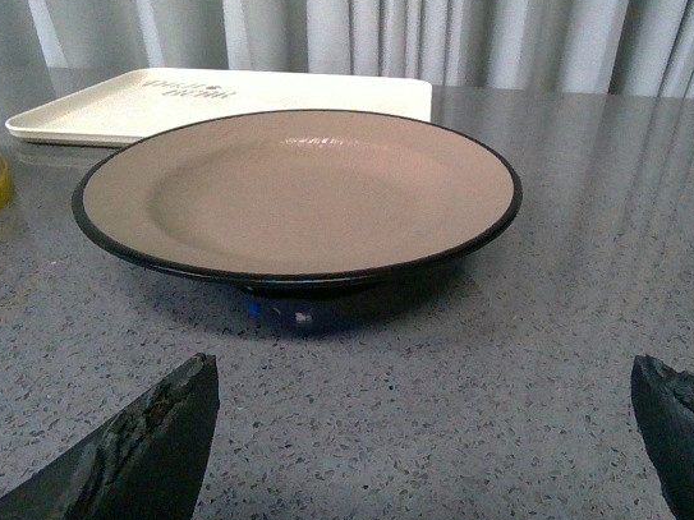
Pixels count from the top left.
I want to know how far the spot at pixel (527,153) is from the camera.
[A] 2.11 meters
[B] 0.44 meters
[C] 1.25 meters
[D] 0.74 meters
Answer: [B]
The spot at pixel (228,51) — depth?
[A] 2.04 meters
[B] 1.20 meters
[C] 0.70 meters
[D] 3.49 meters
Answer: [C]
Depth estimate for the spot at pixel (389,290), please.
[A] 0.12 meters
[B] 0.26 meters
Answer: [B]
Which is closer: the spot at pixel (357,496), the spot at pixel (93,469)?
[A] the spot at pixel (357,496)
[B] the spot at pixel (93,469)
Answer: [B]
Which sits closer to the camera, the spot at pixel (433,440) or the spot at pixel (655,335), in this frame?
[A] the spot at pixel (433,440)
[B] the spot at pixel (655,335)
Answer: [A]
